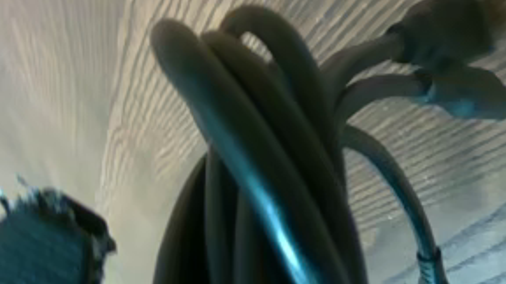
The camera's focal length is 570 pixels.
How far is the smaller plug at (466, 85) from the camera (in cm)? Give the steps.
Actual size ≈ 1.4 cm
Edges: (465, 118), (468, 68)
Size in the image = √((468 - 465)² + (118 - 68)²) = 50 px
Depth = focal length × actual size / size in the image = 570 × 1.4 / 50 = 16.0 cm
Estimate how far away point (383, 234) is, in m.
0.249
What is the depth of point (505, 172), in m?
0.175
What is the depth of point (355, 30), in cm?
18.4
